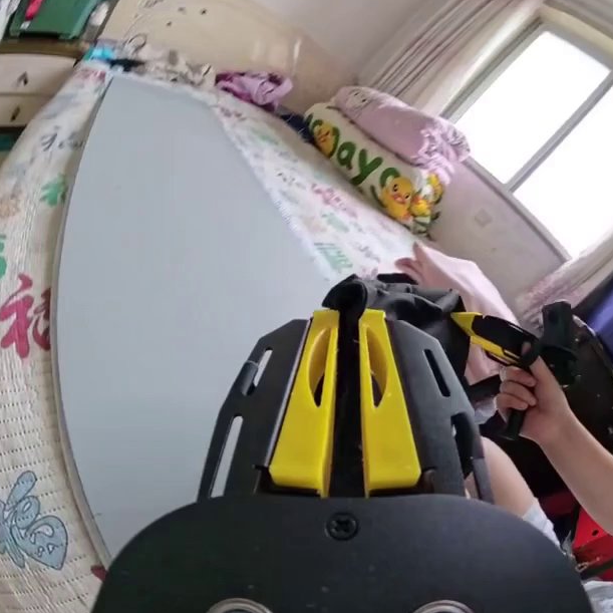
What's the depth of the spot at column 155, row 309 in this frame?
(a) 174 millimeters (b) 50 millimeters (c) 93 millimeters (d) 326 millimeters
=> (d) 326 millimeters
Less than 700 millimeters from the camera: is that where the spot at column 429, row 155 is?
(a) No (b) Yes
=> (a) No
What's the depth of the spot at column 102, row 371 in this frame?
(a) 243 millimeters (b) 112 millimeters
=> (a) 243 millimeters
